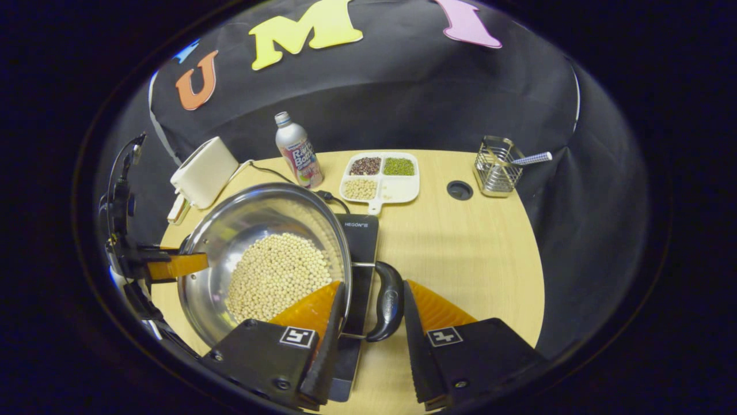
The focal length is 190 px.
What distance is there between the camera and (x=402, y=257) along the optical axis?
0.860 ft

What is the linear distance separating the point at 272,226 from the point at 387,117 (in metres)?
0.432

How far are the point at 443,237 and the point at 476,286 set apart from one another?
0.332 feet

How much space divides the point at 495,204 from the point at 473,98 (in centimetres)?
33.1

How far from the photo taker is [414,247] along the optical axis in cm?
27.0

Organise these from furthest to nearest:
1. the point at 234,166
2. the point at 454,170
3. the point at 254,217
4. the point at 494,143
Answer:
1. the point at 234,166
2. the point at 454,170
3. the point at 494,143
4. the point at 254,217

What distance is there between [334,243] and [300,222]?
7.3cm

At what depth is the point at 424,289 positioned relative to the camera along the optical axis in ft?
0.411

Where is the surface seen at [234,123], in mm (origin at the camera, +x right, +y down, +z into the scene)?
(-505, -377, 480)

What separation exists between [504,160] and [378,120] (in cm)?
35.5

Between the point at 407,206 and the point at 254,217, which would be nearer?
the point at 254,217

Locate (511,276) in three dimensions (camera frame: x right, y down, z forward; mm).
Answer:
(217, 112, 208)

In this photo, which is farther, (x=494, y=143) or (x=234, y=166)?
(x=234, y=166)

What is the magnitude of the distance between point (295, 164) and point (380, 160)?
184mm

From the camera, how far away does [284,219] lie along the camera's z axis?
24.1cm

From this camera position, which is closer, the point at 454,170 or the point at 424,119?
the point at 454,170

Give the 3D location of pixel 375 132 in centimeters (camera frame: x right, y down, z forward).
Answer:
(1.7, -26.5, 50.8)

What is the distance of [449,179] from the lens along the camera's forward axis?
35.0 cm

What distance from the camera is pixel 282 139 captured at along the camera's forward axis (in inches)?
11.47

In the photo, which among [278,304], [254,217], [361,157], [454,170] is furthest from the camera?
[361,157]

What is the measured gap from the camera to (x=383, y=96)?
1.331ft

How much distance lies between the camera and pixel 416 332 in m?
0.075

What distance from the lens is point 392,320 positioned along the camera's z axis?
11.7cm
